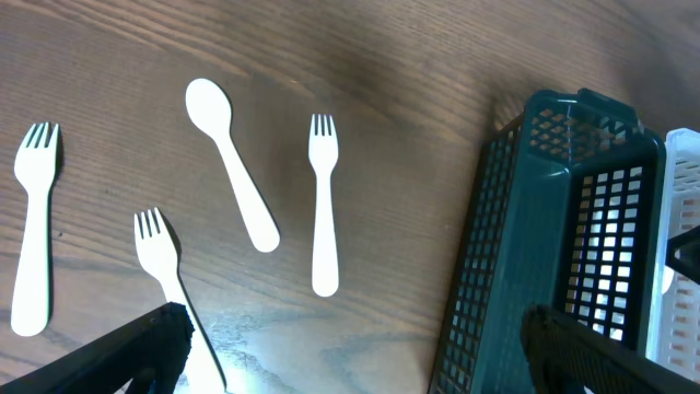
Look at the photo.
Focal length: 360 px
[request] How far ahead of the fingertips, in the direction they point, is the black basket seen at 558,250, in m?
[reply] 0.218 meters from the fingertips.
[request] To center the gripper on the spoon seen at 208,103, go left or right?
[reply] My answer: left.
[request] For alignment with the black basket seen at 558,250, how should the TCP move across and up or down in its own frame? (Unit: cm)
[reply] The in-plane displacement from the gripper axis to the black basket seen at 558,250 amounts to 20.1 centimeters right and 12.6 centimeters down.
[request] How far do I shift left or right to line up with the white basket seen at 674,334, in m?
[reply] Approximately 0.316 meters right.
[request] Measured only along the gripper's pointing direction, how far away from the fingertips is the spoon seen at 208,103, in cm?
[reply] 23.9 centimeters in the pointing direction.
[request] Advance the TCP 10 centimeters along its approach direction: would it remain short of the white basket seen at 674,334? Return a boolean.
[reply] true
